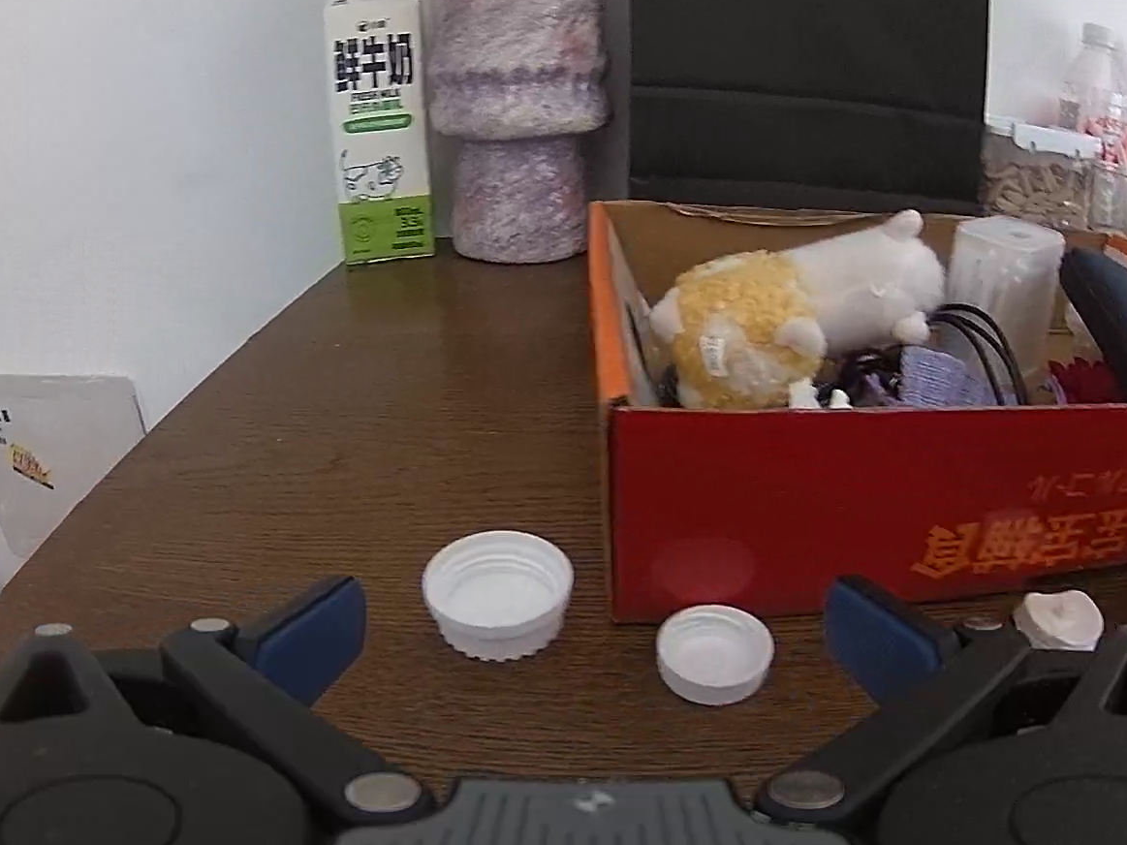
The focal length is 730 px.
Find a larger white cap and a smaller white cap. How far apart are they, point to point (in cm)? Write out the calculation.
Larger white cap: at (499, 610), depth ~ 18.6 cm
Smaller white cap: at (715, 653), depth ~ 17.9 cm
Offset across the image ~ 5.8 cm
Depth offset = 18.6 - 17.9 = 0.7 cm
Straight-line distance = sqrt(offset across the image**2 + depth offset**2) = sqrt(5.8**2 + 0.7**2) = 5.8 cm
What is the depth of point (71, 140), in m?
0.59
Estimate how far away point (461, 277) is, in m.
0.49
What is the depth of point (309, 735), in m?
0.07
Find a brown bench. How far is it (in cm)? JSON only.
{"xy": [371, 433], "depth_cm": 30.2}
